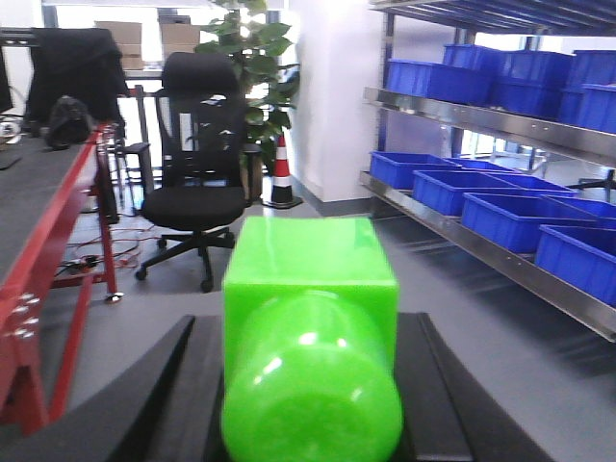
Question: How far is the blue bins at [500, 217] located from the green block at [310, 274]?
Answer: Around 202cm.

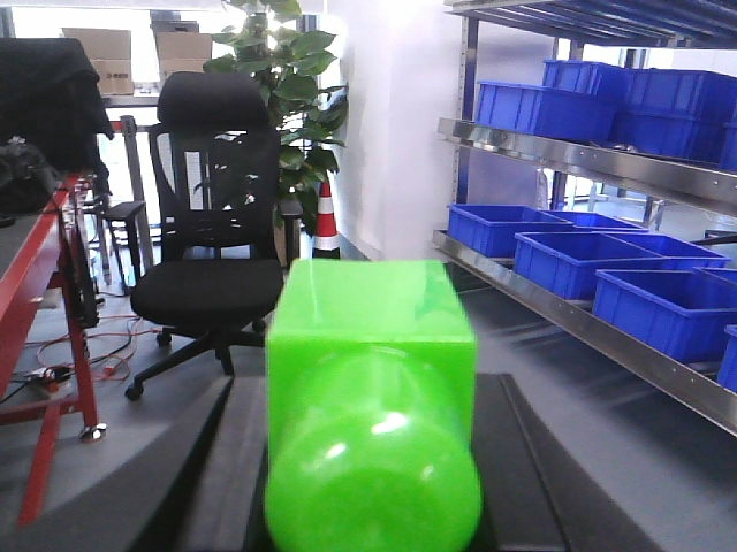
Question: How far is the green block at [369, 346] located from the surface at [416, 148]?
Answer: Around 256cm.

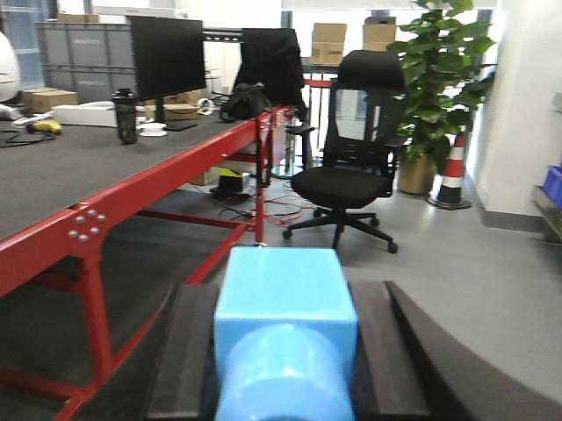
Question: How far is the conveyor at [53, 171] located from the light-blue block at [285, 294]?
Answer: Around 142cm.

